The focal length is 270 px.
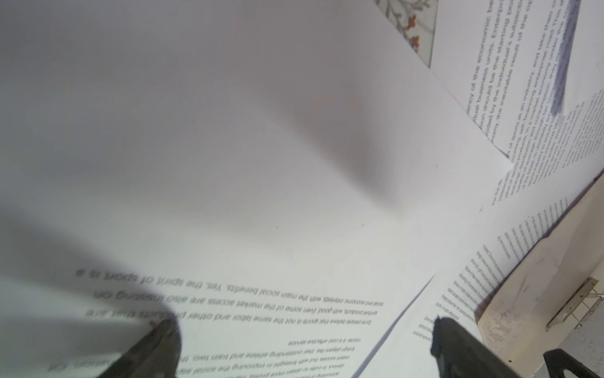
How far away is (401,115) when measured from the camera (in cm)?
10.0

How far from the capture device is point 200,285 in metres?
0.093

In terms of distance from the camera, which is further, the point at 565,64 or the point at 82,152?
the point at 565,64

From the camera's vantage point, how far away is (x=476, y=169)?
136 mm

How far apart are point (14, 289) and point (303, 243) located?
8.0cm

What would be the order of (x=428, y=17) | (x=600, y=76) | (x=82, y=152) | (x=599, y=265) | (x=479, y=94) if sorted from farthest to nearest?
(x=599, y=265), (x=600, y=76), (x=479, y=94), (x=428, y=17), (x=82, y=152)

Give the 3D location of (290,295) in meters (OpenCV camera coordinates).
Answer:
(-0.005, 0.041, 0.114)

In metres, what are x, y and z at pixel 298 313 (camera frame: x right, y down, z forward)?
(-0.001, 0.051, 0.122)

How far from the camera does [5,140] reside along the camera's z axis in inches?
2.26

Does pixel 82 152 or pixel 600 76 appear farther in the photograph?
pixel 600 76

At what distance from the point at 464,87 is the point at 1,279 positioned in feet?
0.516

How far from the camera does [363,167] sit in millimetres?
102

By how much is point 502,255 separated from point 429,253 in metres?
0.092

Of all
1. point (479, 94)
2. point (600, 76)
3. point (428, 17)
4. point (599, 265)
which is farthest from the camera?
point (599, 265)

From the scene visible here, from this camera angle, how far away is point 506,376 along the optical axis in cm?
6.6

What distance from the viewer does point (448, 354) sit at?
0.087m

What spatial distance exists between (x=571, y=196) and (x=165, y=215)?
293mm

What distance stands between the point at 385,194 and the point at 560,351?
267 mm

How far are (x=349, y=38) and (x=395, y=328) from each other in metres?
0.160

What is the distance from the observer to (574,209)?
0.229 m

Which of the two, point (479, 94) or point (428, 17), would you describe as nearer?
point (428, 17)

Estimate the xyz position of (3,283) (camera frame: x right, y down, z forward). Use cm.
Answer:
(-7.2, 2.1, 6.8)

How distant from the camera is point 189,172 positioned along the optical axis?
0.249 ft
